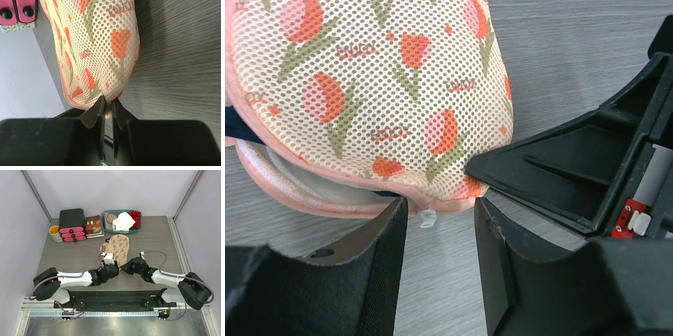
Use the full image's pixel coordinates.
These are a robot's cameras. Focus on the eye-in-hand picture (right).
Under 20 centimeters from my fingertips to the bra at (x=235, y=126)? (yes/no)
yes
